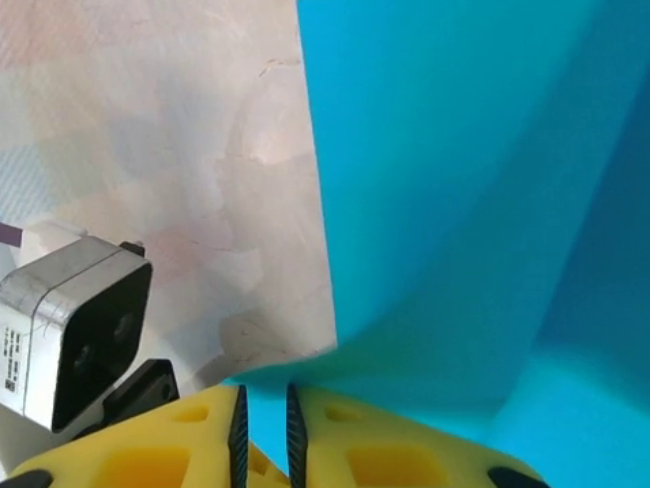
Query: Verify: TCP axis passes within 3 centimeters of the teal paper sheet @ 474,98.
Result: No
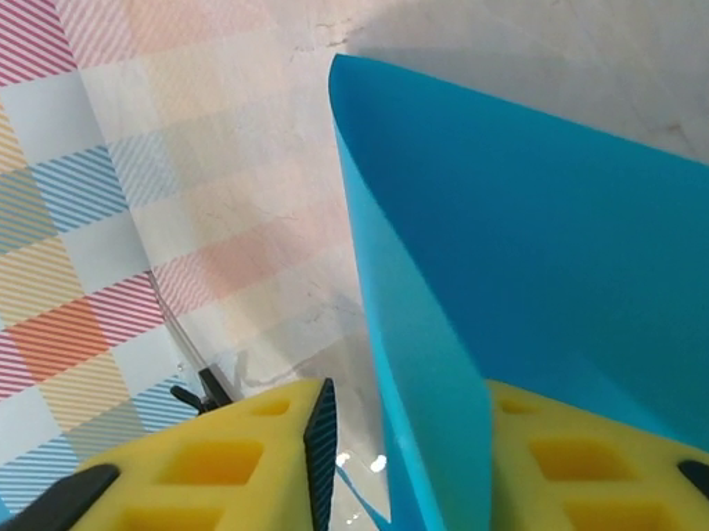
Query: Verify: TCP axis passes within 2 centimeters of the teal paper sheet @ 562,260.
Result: No
